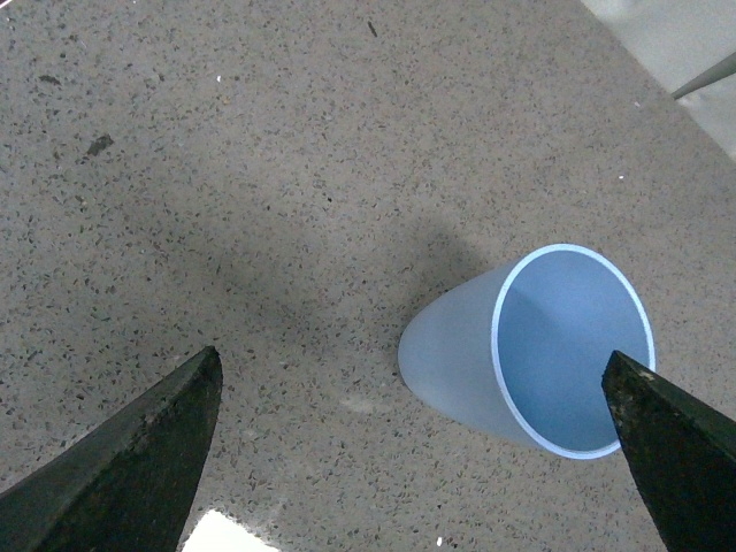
1. The point at (293,363) and the point at (625,298): which of them is farther from the lens?
the point at (293,363)
2. How long would a straight line from the point at (396,231) to the point at (221,48) be?
140 mm
3. What's the distance from my viewpoint to the point at (74,235)?
206 mm
